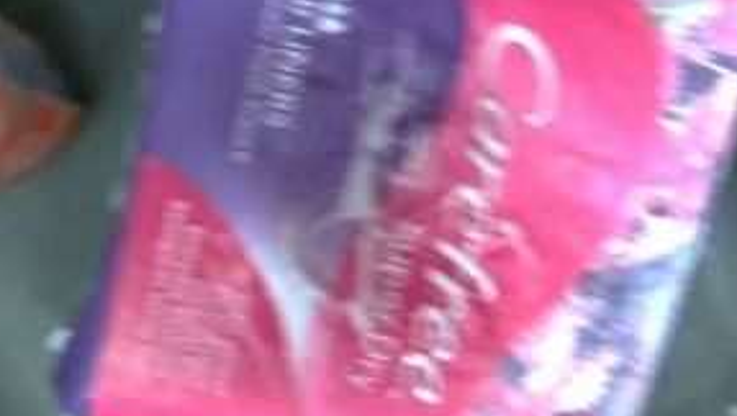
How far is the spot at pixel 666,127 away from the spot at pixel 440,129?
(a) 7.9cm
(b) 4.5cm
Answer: b
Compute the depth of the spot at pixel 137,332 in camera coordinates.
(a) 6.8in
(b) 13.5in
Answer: a
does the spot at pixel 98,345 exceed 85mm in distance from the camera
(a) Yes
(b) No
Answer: a
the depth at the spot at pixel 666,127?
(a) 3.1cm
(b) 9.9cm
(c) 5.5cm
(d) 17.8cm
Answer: d
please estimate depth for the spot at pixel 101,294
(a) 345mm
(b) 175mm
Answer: b
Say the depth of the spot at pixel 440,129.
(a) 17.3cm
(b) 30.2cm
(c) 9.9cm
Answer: a
